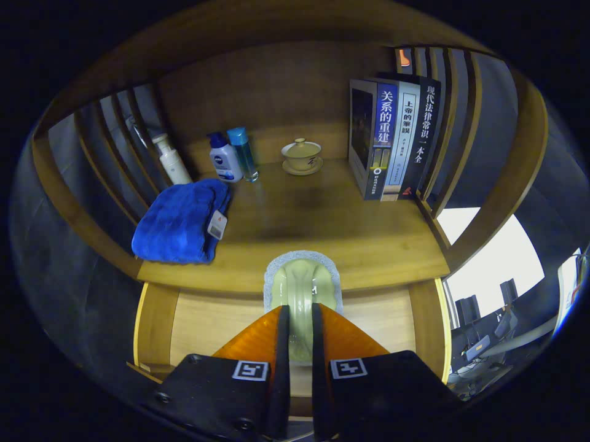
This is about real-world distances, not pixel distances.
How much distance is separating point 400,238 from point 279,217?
0.217 m

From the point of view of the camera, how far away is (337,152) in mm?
490

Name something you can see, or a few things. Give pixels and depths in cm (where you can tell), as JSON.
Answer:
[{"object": "pale green sponge", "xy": [301, 285]}, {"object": "open drawer", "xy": [196, 320], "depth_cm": 34.6}]

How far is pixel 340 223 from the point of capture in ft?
1.104

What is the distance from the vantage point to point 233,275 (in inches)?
11.33

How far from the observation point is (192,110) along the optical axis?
0.381 meters

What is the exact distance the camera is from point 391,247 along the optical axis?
287 mm

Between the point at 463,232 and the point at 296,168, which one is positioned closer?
the point at 463,232

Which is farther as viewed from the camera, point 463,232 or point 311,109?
point 311,109

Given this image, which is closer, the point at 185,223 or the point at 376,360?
the point at 376,360

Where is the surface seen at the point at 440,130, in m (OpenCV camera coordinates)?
(0.224, -0.166, 0.219)

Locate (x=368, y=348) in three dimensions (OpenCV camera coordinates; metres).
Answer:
(0.035, 0.069, 0.072)

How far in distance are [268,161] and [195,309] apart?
459 mm

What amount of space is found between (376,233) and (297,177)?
23.8 centimetres

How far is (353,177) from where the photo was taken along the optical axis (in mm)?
435

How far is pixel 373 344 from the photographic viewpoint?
0.076 metres

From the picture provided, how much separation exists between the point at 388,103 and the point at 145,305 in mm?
572

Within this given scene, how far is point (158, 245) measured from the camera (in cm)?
27.8
